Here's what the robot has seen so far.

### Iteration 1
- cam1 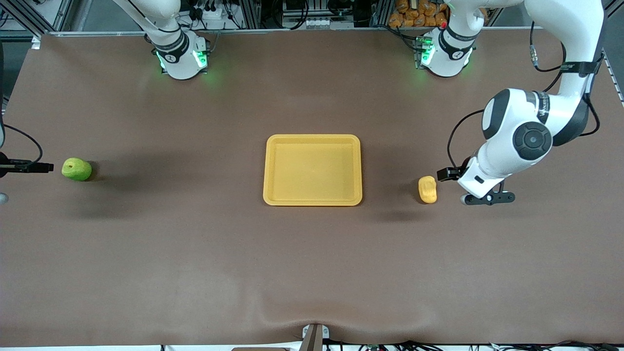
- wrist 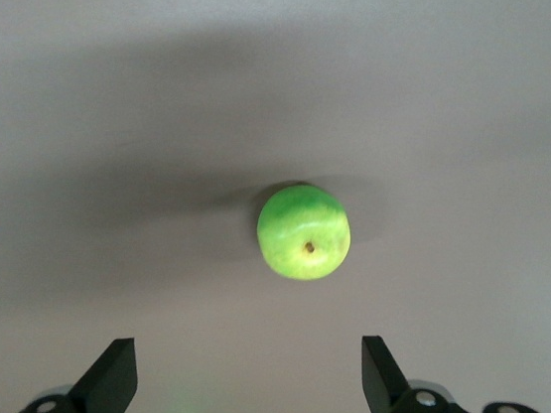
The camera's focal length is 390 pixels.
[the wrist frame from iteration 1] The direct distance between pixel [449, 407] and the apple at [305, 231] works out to 0.216 meters.

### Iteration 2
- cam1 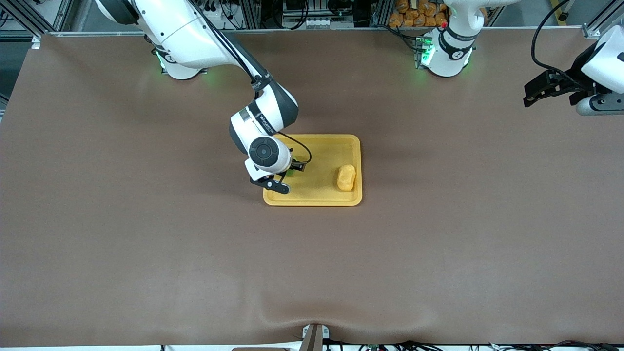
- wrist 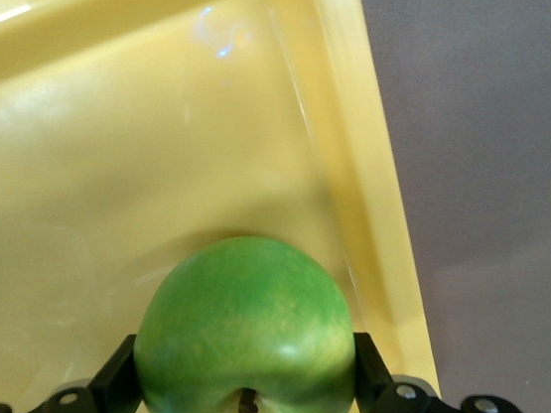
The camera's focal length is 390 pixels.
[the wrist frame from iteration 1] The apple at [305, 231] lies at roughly 0.314 meters from the camera.

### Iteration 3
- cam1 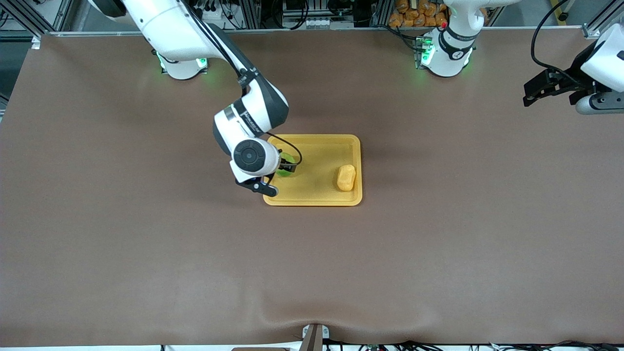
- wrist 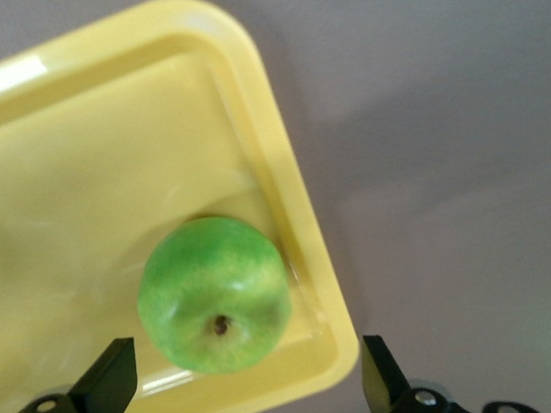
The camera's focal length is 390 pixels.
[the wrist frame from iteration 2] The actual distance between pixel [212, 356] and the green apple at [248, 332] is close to 0.013 meters.
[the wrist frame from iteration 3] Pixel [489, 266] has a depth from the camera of 0.283 meters.
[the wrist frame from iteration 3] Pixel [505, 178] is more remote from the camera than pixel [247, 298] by 0.068 meters.
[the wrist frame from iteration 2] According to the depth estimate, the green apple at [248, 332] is 0.113 meters from the camera.
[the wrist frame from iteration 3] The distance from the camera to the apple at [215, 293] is 0.179 meters.
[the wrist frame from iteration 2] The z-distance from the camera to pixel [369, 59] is 0.121 meters.
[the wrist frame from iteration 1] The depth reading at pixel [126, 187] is 0.349 meters.
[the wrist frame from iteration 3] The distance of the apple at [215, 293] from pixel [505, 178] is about 0.201 meters.
